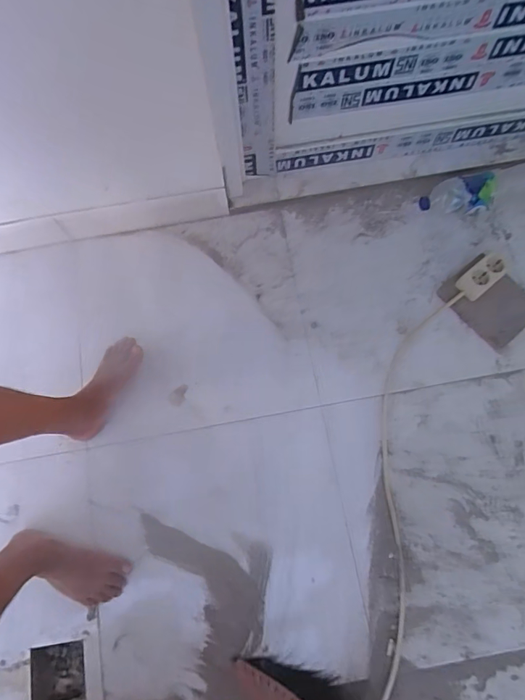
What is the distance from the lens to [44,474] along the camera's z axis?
930 mm

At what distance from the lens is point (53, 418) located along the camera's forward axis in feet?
2.636

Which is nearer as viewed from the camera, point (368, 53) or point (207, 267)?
point (368, 53)

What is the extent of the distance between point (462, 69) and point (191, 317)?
749mm

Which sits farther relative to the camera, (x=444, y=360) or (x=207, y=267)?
(x=207, y=267)

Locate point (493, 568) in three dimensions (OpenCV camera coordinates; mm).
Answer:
(436, 413, 846)

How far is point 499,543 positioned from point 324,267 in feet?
2.181

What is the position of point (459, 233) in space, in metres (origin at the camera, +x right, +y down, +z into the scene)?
(0.457, -0.270, 1.039)

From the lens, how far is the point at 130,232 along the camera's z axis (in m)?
1.071

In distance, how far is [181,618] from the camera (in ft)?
2.799

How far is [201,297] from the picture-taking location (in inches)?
42.02

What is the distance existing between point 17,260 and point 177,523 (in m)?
0.730

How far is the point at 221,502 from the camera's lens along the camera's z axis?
90.3 centimetres

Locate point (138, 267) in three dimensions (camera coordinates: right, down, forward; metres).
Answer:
(-0.302, -0.201, 1.095)

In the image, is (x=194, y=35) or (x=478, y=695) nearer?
(x=194, y=35)

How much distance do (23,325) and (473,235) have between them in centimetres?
111.9

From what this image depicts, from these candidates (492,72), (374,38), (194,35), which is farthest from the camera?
(492,72)

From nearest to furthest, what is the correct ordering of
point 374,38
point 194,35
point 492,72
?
point 194,35 < point 374,38 < point 492,72

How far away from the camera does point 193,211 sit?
41.17 inches

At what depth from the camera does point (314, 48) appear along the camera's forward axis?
780 millimetres

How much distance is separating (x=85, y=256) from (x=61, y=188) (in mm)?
198

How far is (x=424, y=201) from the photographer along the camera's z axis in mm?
1031

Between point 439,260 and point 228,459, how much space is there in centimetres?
64.7
